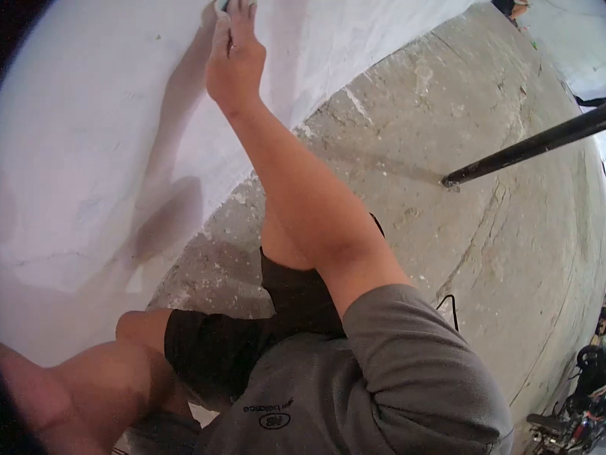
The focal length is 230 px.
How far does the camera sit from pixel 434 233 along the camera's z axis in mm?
796

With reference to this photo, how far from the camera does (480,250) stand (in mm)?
823

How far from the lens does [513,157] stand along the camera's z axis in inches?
17.28

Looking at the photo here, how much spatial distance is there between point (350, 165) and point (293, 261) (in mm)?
580

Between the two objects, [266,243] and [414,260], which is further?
[414,260]

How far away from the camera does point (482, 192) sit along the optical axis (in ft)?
2.77

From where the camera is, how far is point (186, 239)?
2.223 feet

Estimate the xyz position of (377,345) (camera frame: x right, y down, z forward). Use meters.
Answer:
(0.061, 0.101, 0.174)

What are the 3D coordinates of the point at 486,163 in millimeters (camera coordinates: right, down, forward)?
(585, -214, 562)

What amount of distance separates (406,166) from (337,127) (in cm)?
30.4

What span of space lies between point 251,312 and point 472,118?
136.2 centimetres

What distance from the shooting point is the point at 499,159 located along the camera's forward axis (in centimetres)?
49.6

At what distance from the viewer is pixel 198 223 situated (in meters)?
0.69

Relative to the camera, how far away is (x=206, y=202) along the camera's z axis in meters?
0.63

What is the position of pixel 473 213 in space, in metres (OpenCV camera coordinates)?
(0.742, -0.067, 0.825)

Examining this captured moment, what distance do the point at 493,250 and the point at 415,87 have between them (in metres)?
0.87

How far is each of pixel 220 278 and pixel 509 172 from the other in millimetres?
1475

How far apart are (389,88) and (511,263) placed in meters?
1.04

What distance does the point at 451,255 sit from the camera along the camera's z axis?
800 millimetres
